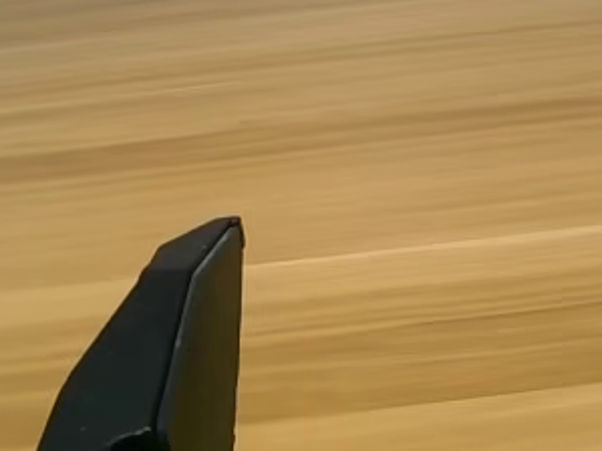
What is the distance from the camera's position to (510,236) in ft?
1.011

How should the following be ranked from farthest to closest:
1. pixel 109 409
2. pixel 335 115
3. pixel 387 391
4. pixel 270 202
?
pixel 335 115, pixel 270 202, pixel 387 391, pixel 109 409

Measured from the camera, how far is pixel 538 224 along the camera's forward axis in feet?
1.023

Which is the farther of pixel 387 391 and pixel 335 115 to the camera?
pixel 335 115

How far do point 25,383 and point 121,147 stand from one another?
174mm

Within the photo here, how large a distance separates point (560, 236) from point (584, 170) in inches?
2.07

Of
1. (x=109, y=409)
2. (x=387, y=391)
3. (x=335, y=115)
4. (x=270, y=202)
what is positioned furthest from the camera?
(x=335, y=115)

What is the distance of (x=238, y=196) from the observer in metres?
0.366

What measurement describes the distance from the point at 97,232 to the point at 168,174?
0.051 meters

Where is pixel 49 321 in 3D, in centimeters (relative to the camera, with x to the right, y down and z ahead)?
(-9.4, 3.6, 30.9)

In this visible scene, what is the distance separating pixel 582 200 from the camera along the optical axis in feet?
1.051

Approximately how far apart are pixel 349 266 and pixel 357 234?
2.1 centimetres

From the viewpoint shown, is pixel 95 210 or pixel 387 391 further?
pixel 95 210

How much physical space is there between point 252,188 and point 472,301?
0.426ft

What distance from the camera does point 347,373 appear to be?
10.18 inches

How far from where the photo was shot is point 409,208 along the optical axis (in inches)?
13.22

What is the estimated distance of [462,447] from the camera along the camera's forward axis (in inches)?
8.86

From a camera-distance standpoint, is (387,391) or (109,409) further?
(387,391)

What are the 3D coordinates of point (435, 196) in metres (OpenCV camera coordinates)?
(0.058, -0.013, 0.340)

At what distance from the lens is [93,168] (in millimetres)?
411

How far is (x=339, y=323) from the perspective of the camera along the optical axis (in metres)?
0.280

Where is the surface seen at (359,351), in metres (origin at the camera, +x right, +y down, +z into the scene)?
(0.020, 0.042, 0.266)
